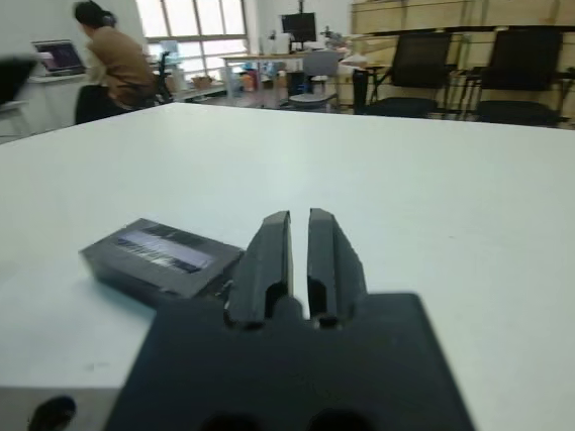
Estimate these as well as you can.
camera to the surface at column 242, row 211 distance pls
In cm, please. 32.2 centimetres
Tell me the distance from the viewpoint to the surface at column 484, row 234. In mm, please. 253 millimetres
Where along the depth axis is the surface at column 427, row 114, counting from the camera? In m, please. 2.263 metres
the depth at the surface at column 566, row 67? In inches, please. 86.3 inches
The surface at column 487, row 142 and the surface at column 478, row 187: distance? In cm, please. 21.0 centimetres
